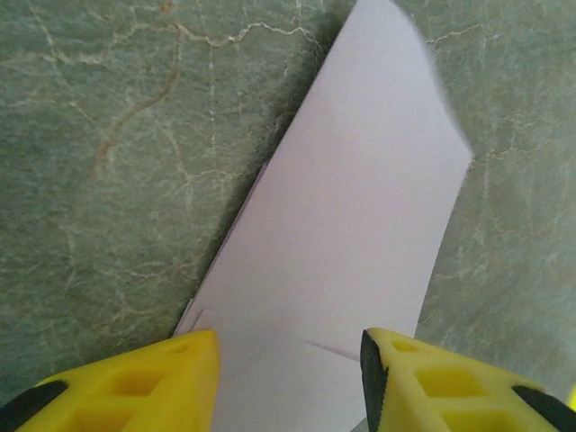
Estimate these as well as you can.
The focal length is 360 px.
Query: Order the spot at <434, 174> and the spot at <261, 312> by distance to the camera: which is closest? Use a full sentence.
Result: Of the spot at <434, 174> and the spot at <261, 312>, nearest the camera position is the spot at <261, 312>.
Query: Check whether the spot at <429, 130> lies at a greater depth than the spot at <331, 17>. Answer yes or no.
Result: Yes
Query: Depth estimate for the spot at <574, 200>, please. Use a full sentence.
Result: Measured from the camera, the spot at <574, 200> is 0.303 m away.
